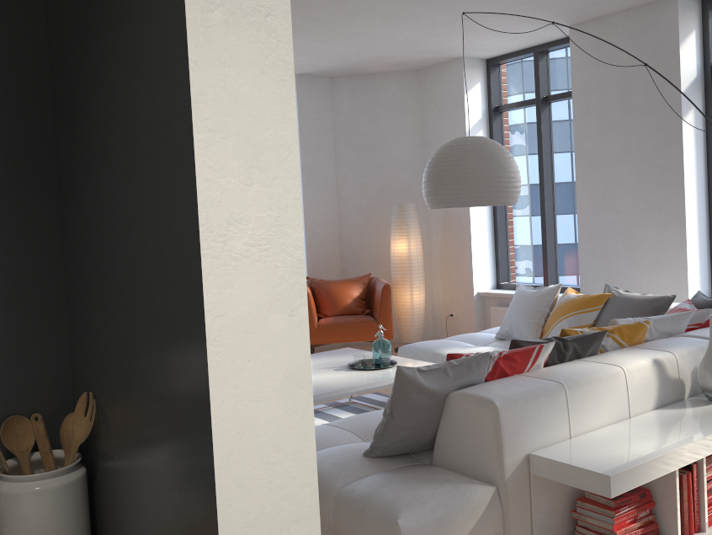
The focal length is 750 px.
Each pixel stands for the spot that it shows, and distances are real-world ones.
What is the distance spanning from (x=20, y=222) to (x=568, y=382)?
237 centimetres

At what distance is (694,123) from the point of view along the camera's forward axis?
588 cm

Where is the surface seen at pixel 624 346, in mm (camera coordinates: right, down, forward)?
(1354, 398, 3797)

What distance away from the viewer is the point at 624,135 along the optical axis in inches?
243

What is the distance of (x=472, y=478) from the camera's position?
2.88 m

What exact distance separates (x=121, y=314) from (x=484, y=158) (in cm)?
342

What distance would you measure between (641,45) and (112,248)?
5.78m

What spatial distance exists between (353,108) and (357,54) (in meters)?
1.10

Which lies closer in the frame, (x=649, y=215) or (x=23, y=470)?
(x=23, y=470)

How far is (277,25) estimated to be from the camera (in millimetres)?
961

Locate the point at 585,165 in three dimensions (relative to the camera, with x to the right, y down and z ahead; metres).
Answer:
(1.99, -0.89, 6.50)

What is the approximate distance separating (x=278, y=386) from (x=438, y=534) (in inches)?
73.7

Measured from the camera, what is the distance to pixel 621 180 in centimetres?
623

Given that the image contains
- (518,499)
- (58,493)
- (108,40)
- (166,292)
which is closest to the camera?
(166,292)

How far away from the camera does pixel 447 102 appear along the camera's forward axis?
7.78m

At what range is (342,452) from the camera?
3.21 meters

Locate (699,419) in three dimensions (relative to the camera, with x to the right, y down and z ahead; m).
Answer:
(1.47, 0.65, 3.24)

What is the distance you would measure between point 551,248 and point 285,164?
6717mm

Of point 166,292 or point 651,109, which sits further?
point 651,109

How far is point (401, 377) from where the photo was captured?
9.63 ft

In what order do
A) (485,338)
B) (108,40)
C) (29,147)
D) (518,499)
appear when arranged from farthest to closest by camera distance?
(485,338) > (518,499) > (29,147) > (108,40)

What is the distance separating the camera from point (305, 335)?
3.27ft

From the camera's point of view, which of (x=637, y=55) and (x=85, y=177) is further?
(x=637, y=55)
